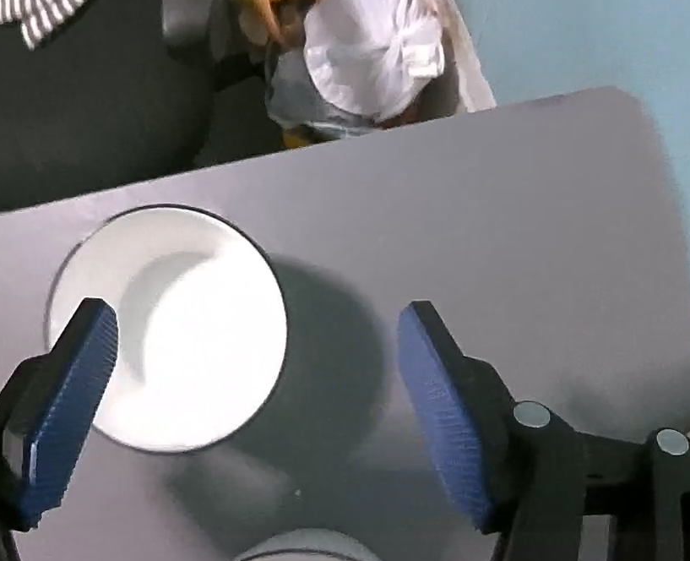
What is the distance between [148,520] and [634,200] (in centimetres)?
34.7

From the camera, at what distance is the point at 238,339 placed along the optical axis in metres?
0.252

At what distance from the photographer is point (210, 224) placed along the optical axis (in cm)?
21.6

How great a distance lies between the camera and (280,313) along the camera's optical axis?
20.9 cm

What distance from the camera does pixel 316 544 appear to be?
230 millimetres

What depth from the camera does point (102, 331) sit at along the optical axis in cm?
10.3

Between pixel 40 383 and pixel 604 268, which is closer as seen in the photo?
pixel 40 383

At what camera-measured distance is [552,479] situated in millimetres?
71

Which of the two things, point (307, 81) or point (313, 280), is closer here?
point (313, 280)

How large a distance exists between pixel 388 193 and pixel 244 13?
606 millimetres

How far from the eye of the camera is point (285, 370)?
28.2 centimetres

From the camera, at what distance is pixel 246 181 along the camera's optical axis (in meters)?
0.286

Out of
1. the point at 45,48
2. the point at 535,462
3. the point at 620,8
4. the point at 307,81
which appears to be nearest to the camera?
the point at 535,462

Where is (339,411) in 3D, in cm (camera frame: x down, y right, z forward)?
(7.2, -0.1, 28.0)

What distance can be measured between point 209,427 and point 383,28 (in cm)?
54.5

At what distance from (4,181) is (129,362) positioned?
0.419 metres

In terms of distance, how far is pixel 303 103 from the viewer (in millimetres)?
708

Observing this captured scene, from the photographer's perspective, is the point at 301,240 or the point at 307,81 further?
the point at 307,81

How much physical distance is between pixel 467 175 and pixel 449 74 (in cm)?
43.3

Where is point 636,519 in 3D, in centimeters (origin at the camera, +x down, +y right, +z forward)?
(4.2, 5.0, 7.2)

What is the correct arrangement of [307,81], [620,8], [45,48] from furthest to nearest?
[307,81] > [45,48] > [620,8]

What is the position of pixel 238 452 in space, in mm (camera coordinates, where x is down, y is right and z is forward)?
(98, -56, 278)

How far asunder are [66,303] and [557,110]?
0.288 metres
